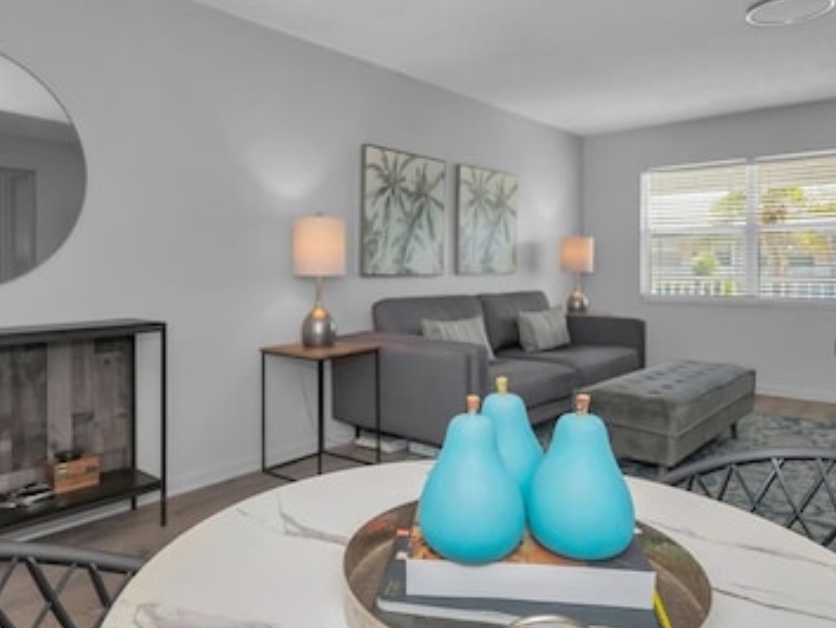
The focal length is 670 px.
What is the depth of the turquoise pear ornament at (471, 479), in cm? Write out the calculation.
Opposite edges: (473, 395), (473, 565)
Physical size ≈ 18.7 cm
Size in pixels = 565 − 395 = 170 px
Depth = focal length × physical size / size in pixels = 670 × 18.7 / 170 = 73.7 cm
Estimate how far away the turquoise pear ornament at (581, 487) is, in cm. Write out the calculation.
Opposite edges: (575, 398), (626, 551)
Physical size ≈ 18.1 cm
Size in pixels = √((626 − 575)² + (551 − 398)²) = 161 px
Depth = focal length × physical size / size in pixels = 670 × 18.1 / 161 = 75.3 cm
